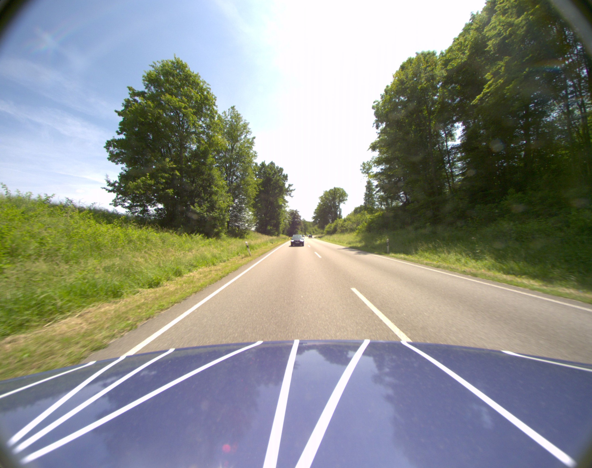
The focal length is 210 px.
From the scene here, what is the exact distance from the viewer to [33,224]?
362 inches

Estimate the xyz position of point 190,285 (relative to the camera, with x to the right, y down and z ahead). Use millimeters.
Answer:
(-3639, 1686, 7080)

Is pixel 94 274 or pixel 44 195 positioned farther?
pixel 44 195

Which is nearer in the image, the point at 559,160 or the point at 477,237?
the point at 477,237

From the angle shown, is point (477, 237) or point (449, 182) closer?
point (477, 237)

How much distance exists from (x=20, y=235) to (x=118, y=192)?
378 inches

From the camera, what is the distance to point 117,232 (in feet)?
37.5

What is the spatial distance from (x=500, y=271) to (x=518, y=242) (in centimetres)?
510

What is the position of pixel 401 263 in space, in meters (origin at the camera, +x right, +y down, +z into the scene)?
(5.46, 1.41, 10.90)

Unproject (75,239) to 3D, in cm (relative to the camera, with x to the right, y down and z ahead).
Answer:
(-885, 13, 830)

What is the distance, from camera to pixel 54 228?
8.57m

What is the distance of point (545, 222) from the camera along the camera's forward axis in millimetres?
11432

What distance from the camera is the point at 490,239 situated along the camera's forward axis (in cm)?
1298

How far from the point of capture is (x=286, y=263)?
12032 millimetres

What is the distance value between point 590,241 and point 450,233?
365 inches

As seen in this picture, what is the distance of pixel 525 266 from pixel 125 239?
58.4ft

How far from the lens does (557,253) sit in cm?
816

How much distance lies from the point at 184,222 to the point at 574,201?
27.7m

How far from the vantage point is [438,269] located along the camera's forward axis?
8.59 meters

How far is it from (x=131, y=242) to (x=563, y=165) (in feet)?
103

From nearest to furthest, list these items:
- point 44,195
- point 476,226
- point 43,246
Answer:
point 43,246, point 44,195, point 476,226

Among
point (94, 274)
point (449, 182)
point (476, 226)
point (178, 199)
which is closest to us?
point (94, 274)

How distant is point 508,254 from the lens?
972 centimetres
